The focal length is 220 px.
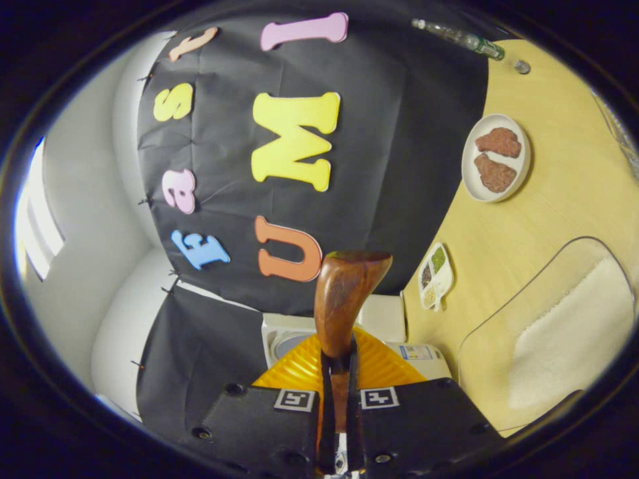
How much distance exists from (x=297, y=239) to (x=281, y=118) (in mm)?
508

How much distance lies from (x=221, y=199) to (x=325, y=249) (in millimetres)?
495

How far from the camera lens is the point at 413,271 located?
0.751 meters

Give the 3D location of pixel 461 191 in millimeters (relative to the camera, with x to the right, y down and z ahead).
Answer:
(375, -148, 467)

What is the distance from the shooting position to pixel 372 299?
673mm

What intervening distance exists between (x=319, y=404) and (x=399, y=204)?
26.10 inches

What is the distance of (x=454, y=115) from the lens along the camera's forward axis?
42.3cm

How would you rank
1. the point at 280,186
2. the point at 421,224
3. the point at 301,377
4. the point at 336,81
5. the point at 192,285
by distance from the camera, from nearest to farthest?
the point at 301,377, the point at 336,81, the point at 421,224, the point at 280,186, the point at 192,285

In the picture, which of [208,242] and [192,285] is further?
[192,285]

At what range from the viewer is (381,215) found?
67.7 centimetres

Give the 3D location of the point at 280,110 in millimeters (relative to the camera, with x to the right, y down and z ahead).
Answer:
(-132, -473, 565)

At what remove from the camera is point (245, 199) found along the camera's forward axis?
2.609 feet

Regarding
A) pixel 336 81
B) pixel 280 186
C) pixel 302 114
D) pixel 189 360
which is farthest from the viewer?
pixel 189 360

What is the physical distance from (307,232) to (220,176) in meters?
0.442

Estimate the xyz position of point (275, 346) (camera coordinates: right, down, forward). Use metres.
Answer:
(-0.096, 0.254, 0.392)

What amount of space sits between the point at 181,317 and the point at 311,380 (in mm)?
1338

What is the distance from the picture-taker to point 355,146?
0.579m

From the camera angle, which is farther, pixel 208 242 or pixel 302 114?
pixel 208 242

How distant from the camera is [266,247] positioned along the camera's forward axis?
2.935ft

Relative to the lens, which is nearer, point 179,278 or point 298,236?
point 298,236

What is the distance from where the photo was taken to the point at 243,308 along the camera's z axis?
107.2 centimetres

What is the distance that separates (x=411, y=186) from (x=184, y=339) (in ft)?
4.525

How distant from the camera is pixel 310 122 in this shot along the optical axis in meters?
0.569
